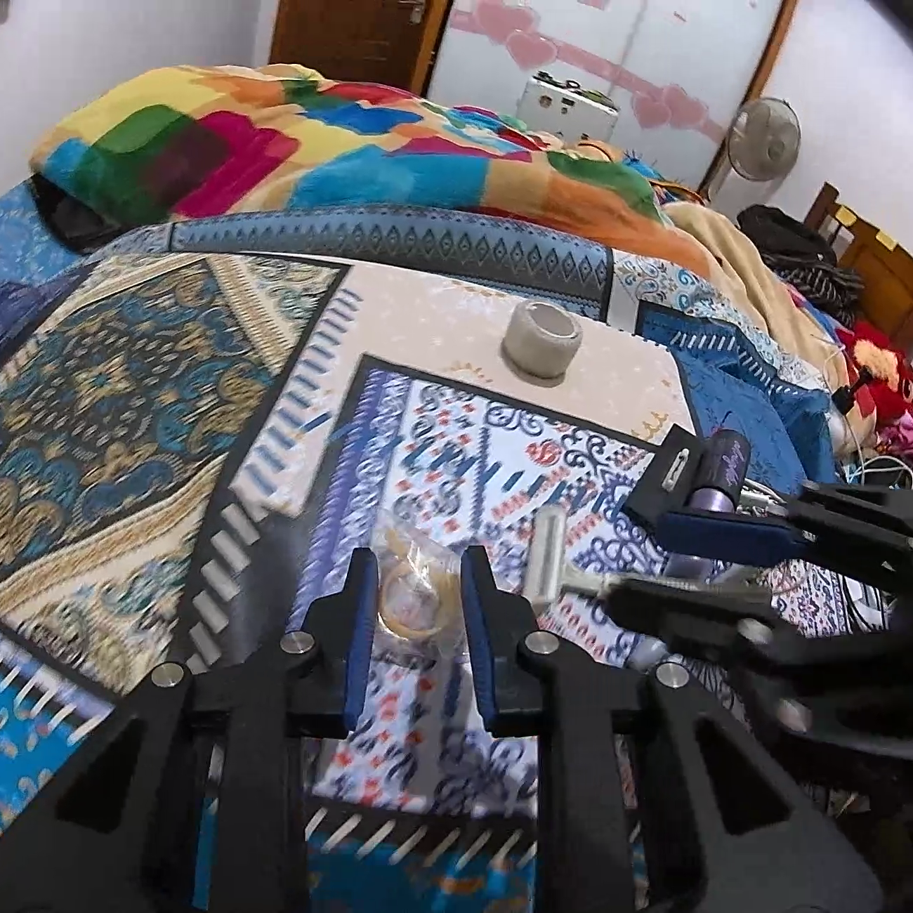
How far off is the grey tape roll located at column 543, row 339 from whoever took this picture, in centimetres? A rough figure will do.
Around 19 cm
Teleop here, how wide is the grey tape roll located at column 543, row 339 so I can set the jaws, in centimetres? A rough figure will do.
Around 4 cm
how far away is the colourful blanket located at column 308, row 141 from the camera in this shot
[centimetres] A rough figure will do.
Around 37 cm
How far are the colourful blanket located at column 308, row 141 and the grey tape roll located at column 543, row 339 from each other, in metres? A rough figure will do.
Around 0.38 m
